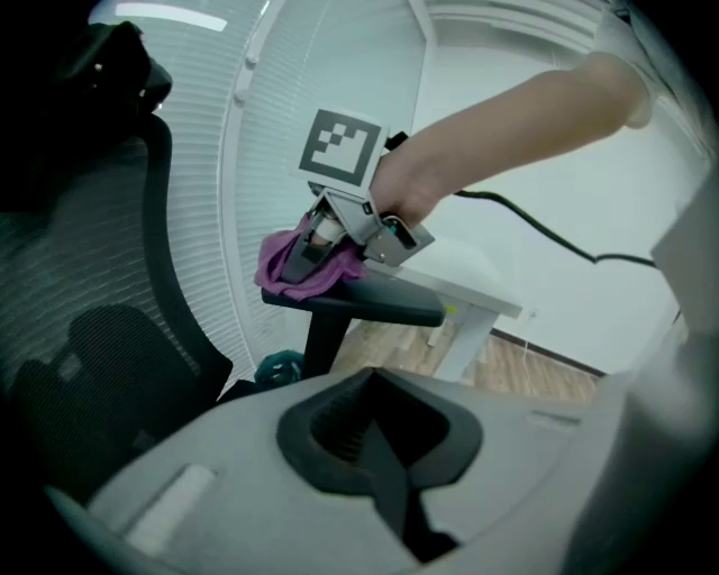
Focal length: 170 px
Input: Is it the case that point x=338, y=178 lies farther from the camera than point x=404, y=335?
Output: no
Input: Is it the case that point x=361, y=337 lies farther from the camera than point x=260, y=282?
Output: yes
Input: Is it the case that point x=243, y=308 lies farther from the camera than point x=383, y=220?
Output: yes
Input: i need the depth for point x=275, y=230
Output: roughly 0.471m
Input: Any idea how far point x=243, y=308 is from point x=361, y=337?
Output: roughly 0.935m
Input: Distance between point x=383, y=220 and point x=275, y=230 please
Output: roughly 0.450m
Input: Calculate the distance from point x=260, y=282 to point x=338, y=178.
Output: roughly 0.141m
